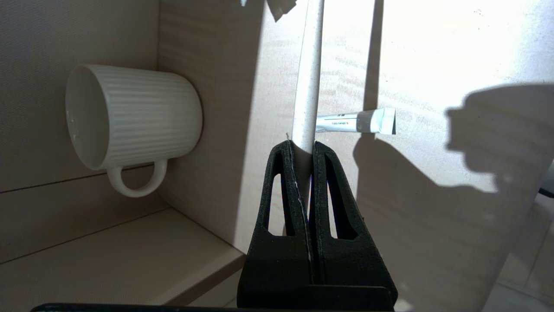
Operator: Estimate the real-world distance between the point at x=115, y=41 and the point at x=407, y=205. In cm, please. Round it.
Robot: ~32 cm
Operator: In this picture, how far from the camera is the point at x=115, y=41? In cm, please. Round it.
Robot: ~30 cm
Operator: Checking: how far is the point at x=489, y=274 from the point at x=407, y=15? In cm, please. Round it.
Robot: ~17 cm
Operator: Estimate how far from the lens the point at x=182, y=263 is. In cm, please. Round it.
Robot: ~26 cm
